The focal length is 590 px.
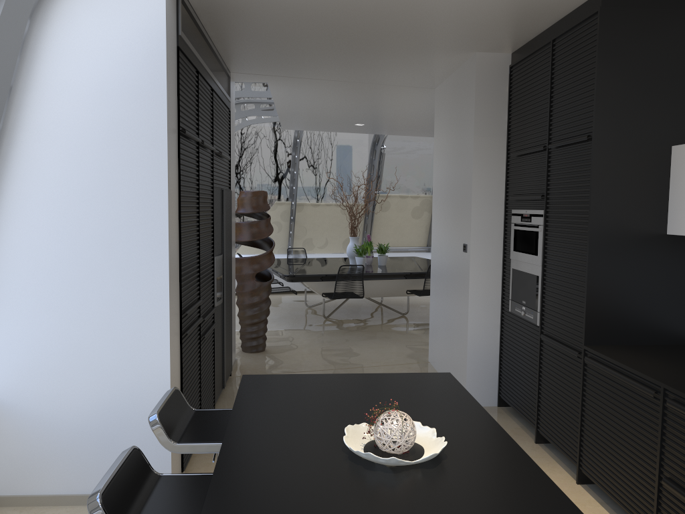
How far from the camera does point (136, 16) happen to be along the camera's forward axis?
10.1 feet

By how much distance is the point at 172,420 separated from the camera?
94.3 inches

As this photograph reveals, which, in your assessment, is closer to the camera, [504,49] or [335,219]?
[504,49]

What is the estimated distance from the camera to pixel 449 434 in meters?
2.11

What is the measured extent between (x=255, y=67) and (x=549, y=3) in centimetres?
270

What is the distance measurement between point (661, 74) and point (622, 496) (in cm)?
236

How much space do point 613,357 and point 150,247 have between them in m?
2.58

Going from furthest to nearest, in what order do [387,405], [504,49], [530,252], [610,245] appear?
[504,49], [530,252], [610,245], [387,405]

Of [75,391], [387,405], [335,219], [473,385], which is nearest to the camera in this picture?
[387,405]

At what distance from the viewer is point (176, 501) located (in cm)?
184

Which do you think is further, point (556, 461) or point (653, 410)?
point (556, 461)

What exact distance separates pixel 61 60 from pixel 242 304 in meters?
3.87

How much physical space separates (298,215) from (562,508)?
1007cm

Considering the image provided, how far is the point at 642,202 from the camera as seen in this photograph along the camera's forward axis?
11.4 ft

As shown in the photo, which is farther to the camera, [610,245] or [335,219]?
[335,219]

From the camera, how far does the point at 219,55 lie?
15.9 ft

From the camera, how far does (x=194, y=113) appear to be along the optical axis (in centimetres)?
388

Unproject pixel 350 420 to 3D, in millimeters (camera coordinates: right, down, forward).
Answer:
(31, 616, 2232)

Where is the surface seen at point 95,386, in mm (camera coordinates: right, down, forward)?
(-1348, 706, 3234)

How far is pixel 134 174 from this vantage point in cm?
315

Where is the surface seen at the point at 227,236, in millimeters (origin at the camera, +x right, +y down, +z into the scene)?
(-1044, -185, 5365)

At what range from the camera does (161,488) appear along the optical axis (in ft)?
6.29

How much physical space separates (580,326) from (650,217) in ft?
2.50
